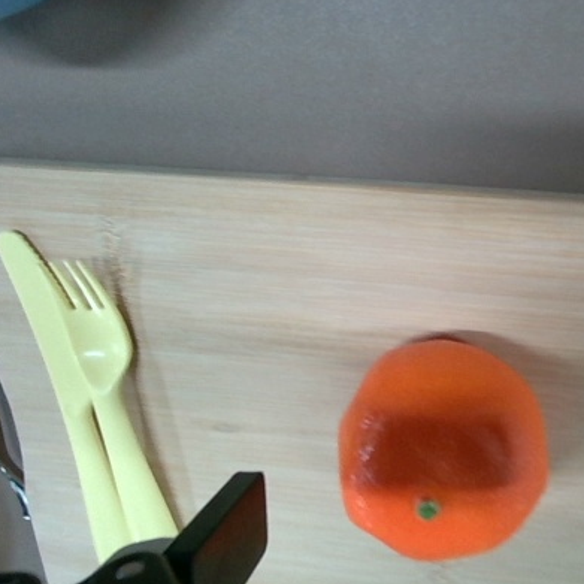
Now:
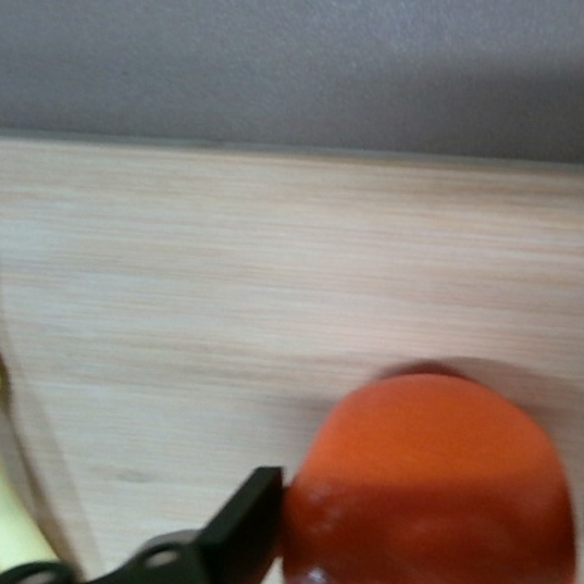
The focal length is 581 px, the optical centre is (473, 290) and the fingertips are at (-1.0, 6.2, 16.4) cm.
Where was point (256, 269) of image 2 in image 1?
[327, 266]
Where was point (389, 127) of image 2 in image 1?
[424, 166]
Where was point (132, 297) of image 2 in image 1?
[235, 287]
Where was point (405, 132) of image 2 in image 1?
[436, 169]
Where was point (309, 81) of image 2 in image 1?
[369, 133]
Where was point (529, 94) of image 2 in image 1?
[525, 143]
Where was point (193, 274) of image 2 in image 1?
[281, 270]
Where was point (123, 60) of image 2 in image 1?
[236, 119]
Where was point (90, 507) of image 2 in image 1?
[188, 452]
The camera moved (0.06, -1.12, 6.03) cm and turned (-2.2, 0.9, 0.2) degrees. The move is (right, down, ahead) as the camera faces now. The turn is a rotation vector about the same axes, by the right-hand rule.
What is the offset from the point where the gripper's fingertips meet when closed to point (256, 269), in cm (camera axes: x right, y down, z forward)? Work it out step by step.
Same point in image 1: (327, 266)
Lens distortion: small
Without the rotation = (327, 266) rotated by (2.2, -0.9, -0.2) degrees = (317, 244)
Disparity in x = 317 - 256 = 61 px
Pixels from centre = 317 - 473 = -156 px
Depth = (focal length · move right - pixels from centre · move ahead) / disparity = (581 · 0.06 - (-156) · 6.03) / 61 = (34.86 - (-940.68)) / 61 = 975.54 / 61 = 16.0 cm
Right of the camera = (x - centre x) · depth / focal length = (256 - 473) · 16.0 / 581 = -6.0 cm
Down from the camera = (y - centre y) · depth / focal length = (269 - 290) · 16.0 / 581 = -0.6 cm
Offset = (right, down, depth) - fingertips = (-6.0, -0.6, 16.0) - (-1.0, 6.2, 16.4) = (-5.0, -6.8, -0.4) cm
Would closing now pinch that exact spot? no
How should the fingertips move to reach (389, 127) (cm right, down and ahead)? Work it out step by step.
Same point in image 1: (424, 166)
Lens distortion: small
Without the rotation = (424, 166) rotated by (2.2, -0.9, -0.2) degrees = (414, 142)
Disparity in x = 414 - 389 = 25 px
Pixels from centre = 414 - 473 = -59 px
Depth = (focal length · move right - pixels from centre · move ahead) / disparity = (581 · 0.06 - (-59) · 6.03) / 25 = (34.86 - (-355.77)) / 25 = 390.63 / 25 = 15.6 cm
Right of the camera = (x - centre x) · depth / focal length = (389 - 473) · 15.6 / 581 = -2.3 cm
Down from the camera = (y - centre y) · depth / focal length = (127 - 290) · 15.6 / 581 = -4.4 cm
Offset = (right, down, depth) - fingertips = (-2.3, -4.4, 15.6) - (-1.0, 6.2, 16.4) = (-1.3, -10.6, -0.8) cm
Would closing now pinch that exact spot? no
